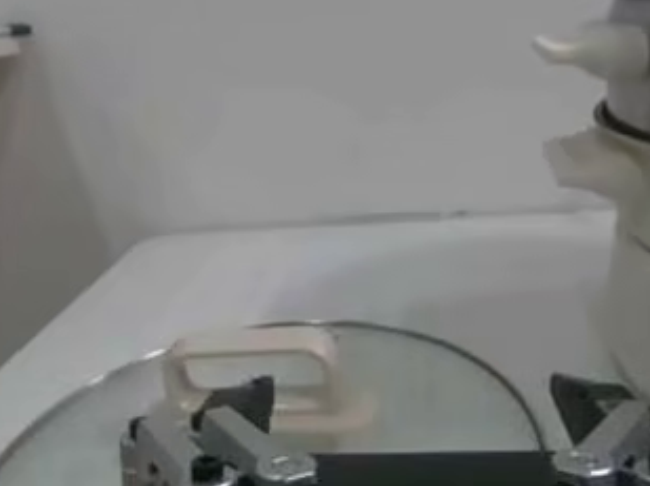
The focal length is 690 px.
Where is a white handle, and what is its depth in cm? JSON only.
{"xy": [604, 47], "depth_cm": 32.1}
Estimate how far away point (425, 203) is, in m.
0.700
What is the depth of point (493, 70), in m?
0.655
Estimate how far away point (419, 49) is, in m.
0.654
